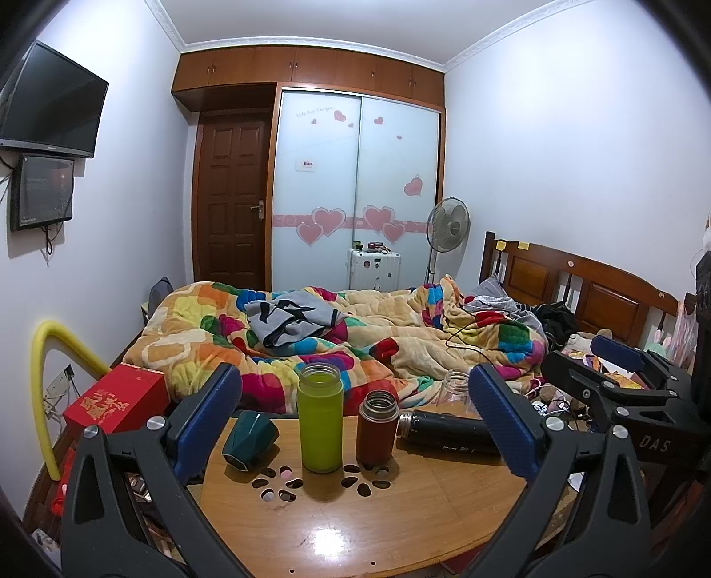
How far away from the viewer does the lime green bottle sit?
0.32 m
At what distance from the camera does the dark green cup appear?
0.33 m
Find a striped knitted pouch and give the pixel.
I can't find the striped knitted pouch in this picture.
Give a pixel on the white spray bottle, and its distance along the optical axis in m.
I can't tell, because I don't see any white spray bottle.
Can you estimate how far pixel [423, 301] is from the colourful quilt near [356, 338]?
0.43 m
Tell me the distance from the viewpoint to the red-brown flask.
0.34 m
